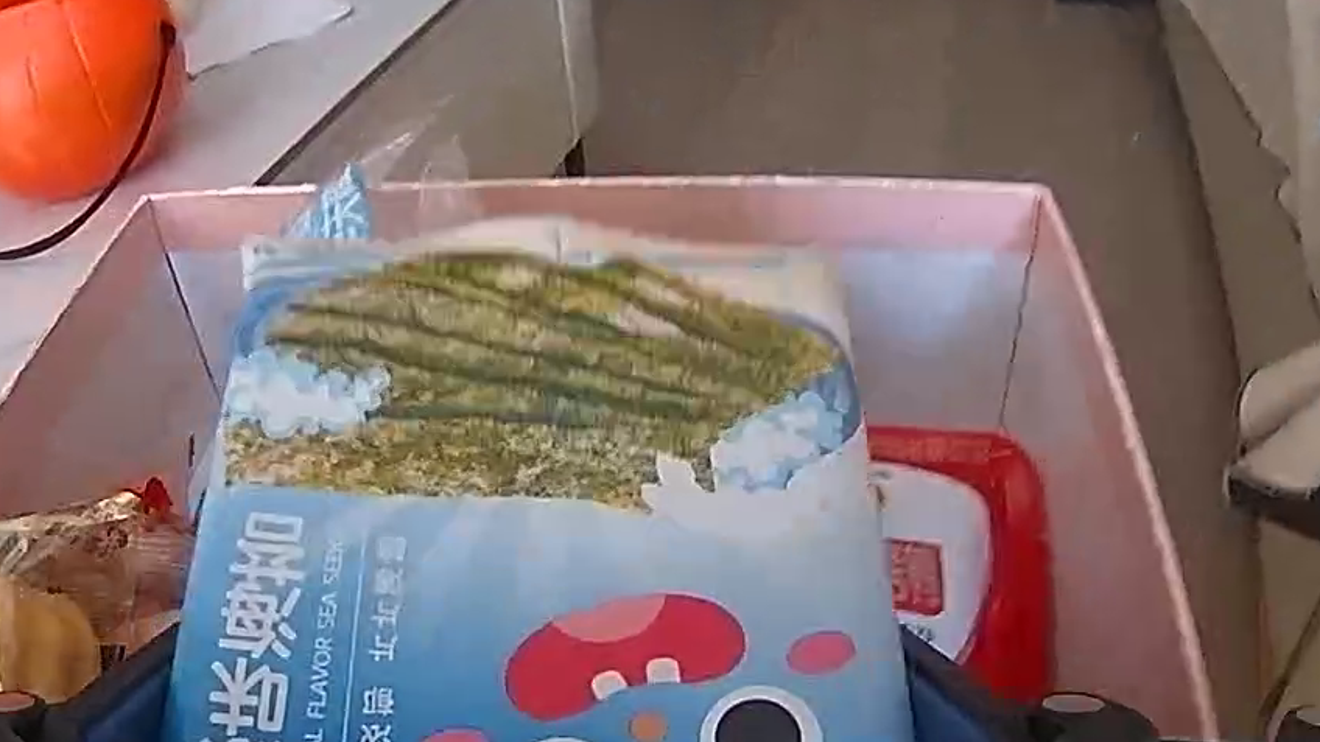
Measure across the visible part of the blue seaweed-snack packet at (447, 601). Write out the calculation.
Actual size ~ 7.9 cm
Edge pixels: (185, 598), (891, 608)
Size in the image = sqrt((891 - 185)**2 + (608 - 598)**2) = 706 px
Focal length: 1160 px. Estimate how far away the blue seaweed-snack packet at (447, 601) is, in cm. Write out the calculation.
Distance from the camera = focal length * actual size / size in the image = 1160 * 7.9 / 706 = 13.0 cm
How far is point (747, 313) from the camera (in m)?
0.152
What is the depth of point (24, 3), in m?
0.572
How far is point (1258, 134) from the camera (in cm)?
85.9
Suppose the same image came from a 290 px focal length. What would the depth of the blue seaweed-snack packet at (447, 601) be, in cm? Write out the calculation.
Distance from the camera = focal length * actual size / size in the image = 290 * 7.9 / 706 = 3.2 cm
